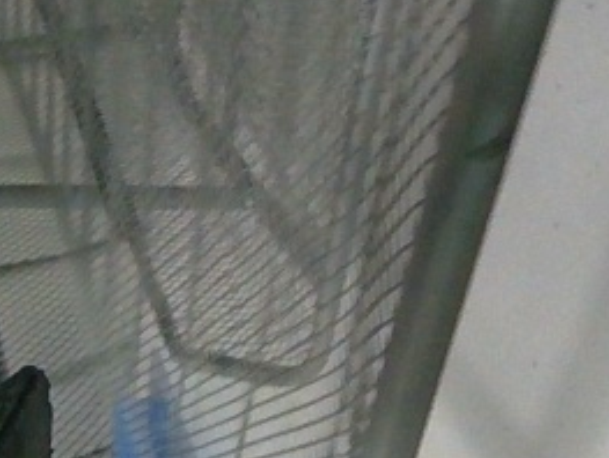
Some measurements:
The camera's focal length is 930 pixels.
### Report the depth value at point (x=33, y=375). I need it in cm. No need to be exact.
10

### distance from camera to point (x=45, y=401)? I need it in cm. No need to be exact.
10

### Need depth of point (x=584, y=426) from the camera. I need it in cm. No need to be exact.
23

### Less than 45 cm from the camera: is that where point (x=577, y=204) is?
yes

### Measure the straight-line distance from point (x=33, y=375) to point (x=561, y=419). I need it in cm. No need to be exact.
17

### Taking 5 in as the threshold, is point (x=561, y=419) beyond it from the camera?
yes

